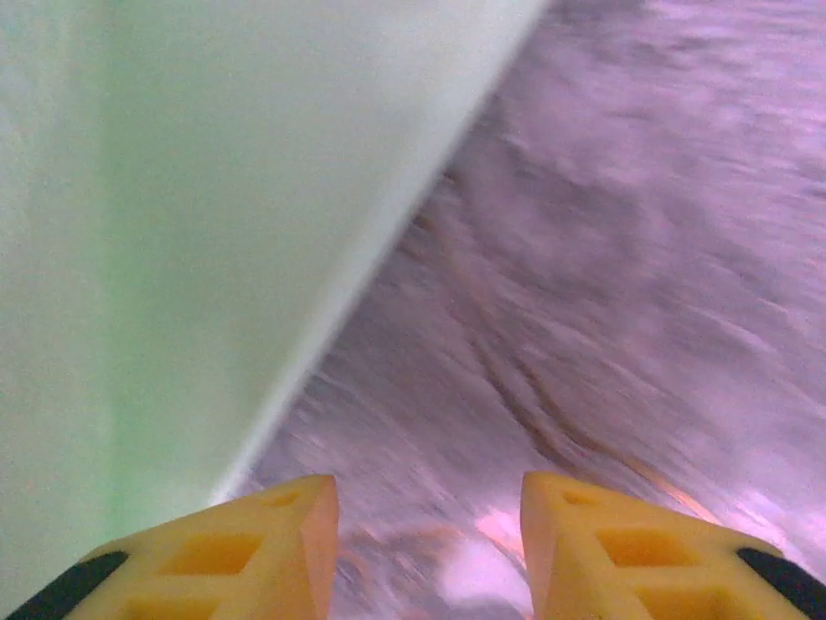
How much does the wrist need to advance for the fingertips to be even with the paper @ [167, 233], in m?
0.040 m
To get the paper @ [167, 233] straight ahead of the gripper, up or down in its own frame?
up
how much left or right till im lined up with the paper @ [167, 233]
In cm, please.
5.8 cm to the left
